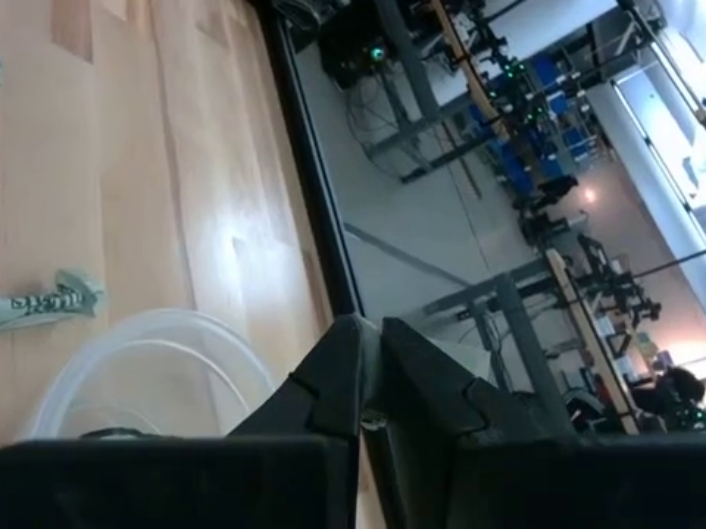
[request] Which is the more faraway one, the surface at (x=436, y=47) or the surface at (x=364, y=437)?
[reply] surface at (x=436, y=47)
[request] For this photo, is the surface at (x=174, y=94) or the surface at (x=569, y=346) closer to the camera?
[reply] surface at (x=174, y=94)
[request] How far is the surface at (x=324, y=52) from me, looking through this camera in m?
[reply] 3.22
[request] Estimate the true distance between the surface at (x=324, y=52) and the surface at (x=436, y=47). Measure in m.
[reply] 0.93
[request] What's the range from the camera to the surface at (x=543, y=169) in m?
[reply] 4.68
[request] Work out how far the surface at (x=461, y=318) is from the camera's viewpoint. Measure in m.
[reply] 3.32
